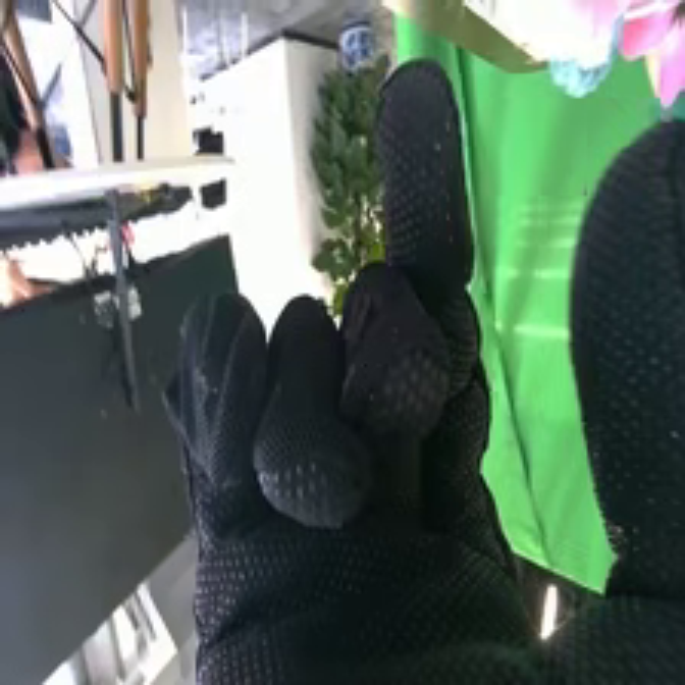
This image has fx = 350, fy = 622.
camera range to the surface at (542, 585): 206.0 centimeters
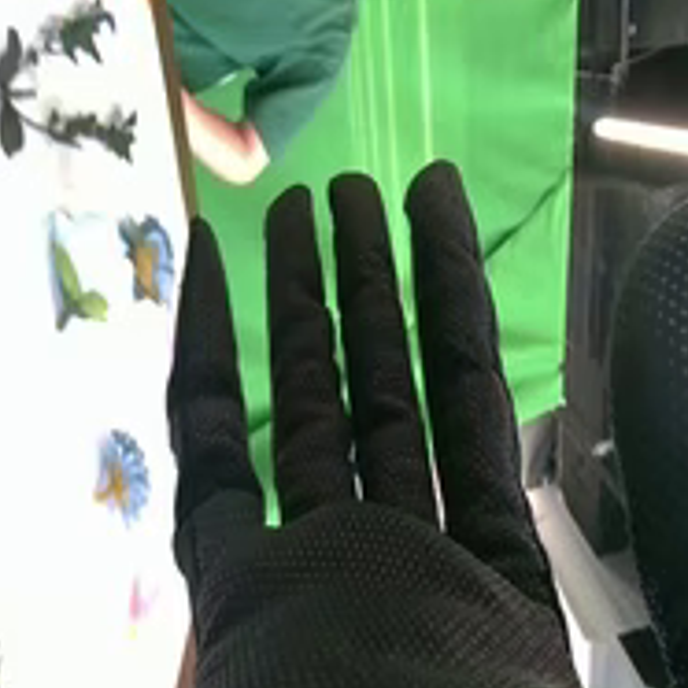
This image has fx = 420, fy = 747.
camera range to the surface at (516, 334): 146.0 centimeters
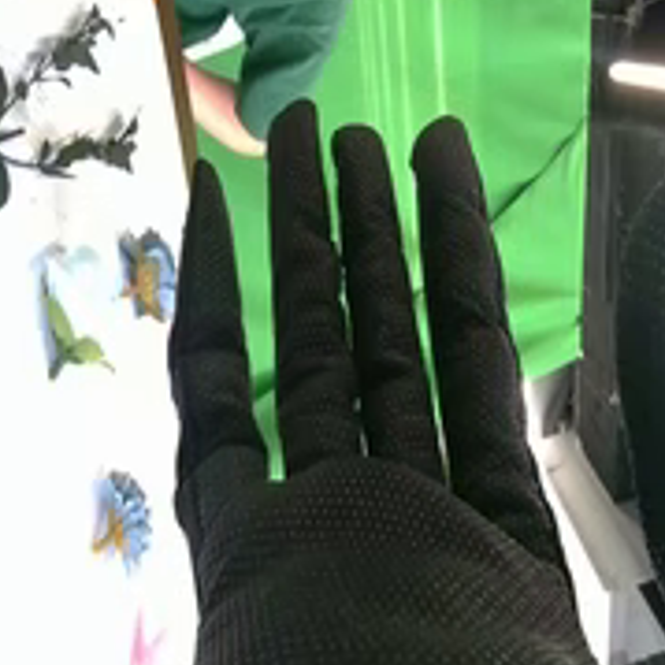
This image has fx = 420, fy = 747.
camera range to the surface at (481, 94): 126.0 centimeters
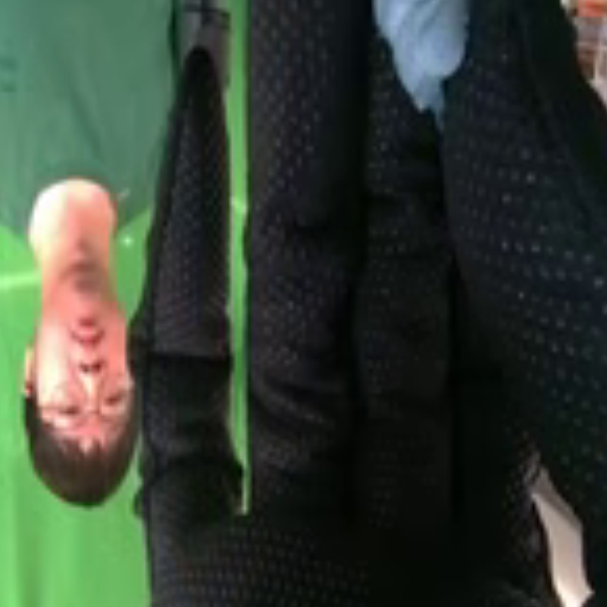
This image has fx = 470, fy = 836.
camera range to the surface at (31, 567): 117.5 centimeters
